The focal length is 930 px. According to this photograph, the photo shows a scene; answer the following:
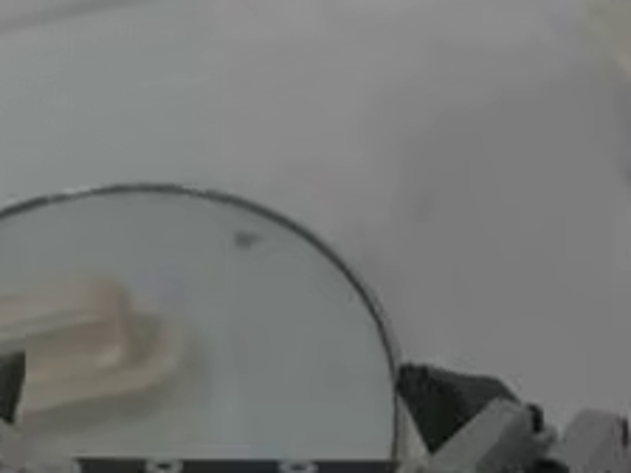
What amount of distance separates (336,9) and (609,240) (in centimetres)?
24.9

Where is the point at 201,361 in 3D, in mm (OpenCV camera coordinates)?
(-49, 52, 391)

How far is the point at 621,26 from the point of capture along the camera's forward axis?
12.76 inches

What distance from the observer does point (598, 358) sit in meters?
0.384

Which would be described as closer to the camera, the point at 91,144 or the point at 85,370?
the point at 85,370

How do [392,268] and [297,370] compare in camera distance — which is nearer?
[297,370]

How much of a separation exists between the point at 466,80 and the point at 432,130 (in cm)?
4.9

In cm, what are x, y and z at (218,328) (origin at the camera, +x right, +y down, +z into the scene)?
(-4.3, 3.9, 40.3)

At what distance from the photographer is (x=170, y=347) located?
0.360 m

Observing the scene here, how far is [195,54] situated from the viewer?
57.8cm

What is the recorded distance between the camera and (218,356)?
0.391 m

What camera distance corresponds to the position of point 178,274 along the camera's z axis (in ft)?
1.406

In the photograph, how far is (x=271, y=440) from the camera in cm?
36.1

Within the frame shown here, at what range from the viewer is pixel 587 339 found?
39.1 centimetres

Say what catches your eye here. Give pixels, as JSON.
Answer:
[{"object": "glass lid", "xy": [108, 336]}]

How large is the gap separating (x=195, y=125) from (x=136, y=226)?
0.091 m

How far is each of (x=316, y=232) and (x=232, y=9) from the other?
22.9cm

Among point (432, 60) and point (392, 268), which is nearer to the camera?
point (392, 268)
